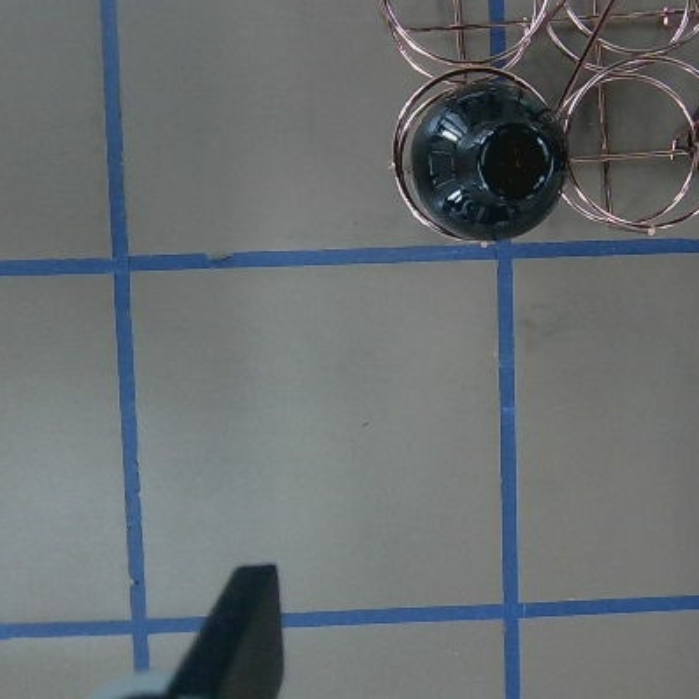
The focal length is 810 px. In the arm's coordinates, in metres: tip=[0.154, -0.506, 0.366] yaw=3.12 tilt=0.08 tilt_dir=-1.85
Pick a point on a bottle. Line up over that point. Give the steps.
Bottle: pixel (487, 141)
Going straight down, the gripper lands at: (471, 360)
Offset right in the picture ≈ -0.001 m
Offset up in the picture ≈ 0.102 m
Picture right, in the arm's axes = (cos(yaw), sin(yaw)) = (cos(3.12), sin(3.12)) = (-1.000, 0.022)
Picture up, in the arm's axes = (-sin(yaw), cos(yaw)) = (-0.022, -1.000)
Move = offset right · picture right + offset up · picture up = -0.001 · (-1.000, 0.022) + 0.102 · (-0.022, -1.000) = (-0.001, -0.102) m
Target = tip + move = (0.154, -0.506) + (-0.001, -0.102) = (0.153, -0.608) m
Length of the move = √((-0.001)² + (-0.102)²) = 0.102 m
Lined up already (within 0.02 m)? 0.102 ≥ 0.02, so no
